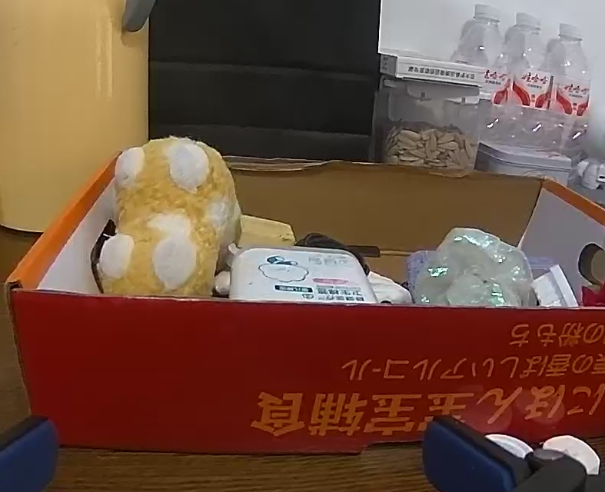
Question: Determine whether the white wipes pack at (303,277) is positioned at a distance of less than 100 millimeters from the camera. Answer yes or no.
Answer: No.

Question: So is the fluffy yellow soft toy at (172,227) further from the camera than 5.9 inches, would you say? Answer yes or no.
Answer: Yes.

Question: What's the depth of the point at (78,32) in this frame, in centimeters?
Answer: About 38 centimeters from the camera.

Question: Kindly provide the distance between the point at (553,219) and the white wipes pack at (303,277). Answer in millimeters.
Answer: Around 258 millimeters.

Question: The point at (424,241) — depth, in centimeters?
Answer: Depth: 44 centimeters.

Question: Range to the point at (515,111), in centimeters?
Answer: 66 centimeters from the camera.

